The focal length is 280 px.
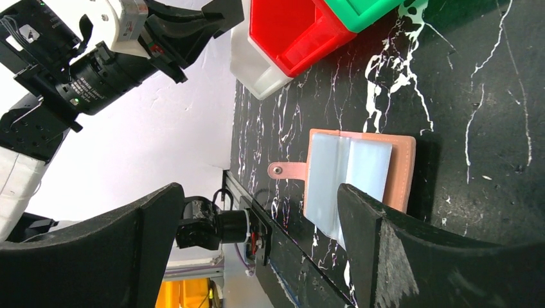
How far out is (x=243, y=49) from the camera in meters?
0.386

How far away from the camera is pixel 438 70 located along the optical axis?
0.173 meters

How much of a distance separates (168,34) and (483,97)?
0.282m

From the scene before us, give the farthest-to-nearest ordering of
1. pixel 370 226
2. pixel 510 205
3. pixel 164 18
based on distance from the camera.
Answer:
pixel 164 18, pixel 510 205, pixel 370 226

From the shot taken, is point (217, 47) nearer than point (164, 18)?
No

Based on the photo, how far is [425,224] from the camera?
3.50 inches

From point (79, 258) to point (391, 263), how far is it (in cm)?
8.6

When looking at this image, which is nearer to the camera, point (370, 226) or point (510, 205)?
point (370, 226)

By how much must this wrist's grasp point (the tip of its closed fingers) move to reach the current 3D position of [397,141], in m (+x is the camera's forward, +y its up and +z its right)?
(0.036, 0.028, 0.091)

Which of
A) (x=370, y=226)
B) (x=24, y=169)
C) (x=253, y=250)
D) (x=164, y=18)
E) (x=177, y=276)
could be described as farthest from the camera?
(x=177, y=276)

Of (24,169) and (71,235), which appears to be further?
(24,169)

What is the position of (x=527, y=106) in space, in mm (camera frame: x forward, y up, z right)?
(128, 24, 118)

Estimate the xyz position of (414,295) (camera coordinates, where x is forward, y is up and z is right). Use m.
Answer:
(0.071, -0.036, 0.037)

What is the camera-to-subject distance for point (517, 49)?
0.133 m

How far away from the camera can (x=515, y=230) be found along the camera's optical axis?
13.0 centimetres

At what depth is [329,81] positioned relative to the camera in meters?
0.297

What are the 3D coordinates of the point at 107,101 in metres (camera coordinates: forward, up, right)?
(0.328, 0.066, -0.196)

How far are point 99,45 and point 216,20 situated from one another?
0.139 meters

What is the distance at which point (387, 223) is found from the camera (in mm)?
88

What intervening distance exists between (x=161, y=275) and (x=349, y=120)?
0.665 ft

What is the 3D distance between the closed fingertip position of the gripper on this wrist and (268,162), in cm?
32.4

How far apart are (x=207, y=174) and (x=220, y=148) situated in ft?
0.279

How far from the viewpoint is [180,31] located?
313 millimetres

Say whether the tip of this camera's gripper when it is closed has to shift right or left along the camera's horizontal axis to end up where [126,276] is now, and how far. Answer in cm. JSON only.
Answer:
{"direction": "left", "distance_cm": 4.1}

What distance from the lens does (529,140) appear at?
0.416 ft

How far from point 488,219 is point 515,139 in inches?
1.65

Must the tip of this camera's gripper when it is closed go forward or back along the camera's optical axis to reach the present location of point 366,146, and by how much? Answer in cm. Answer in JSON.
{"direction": "forward", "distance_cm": 6.6}
